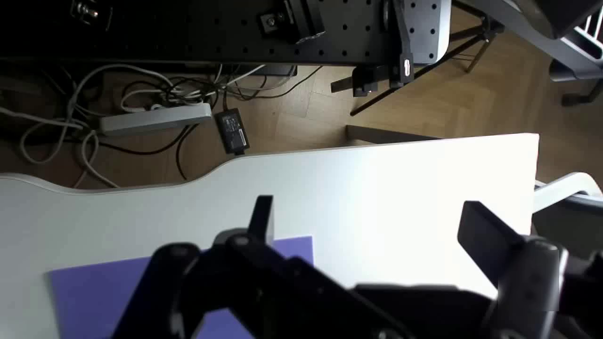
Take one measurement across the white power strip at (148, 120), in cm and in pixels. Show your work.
True span ≈ 34.5 cm
Opposite edges: (100, 128), (211, 112)
Apparent span = √((211 − 100)² + (128 − 112)²) = 112 px
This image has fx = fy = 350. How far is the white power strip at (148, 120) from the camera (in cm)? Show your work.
Depth = focal length × true span ÷ apparent span = 350 × 34.5 ÷ 112 = 107.8 cm
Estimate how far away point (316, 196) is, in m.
0.48
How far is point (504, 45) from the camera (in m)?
1.63
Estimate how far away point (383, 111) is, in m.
1.54
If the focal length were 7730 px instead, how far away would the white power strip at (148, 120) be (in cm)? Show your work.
Depth = focal length × true span ÷ apparent span = 7730 × 34.5 ÷ 112 = 2381.1 cm
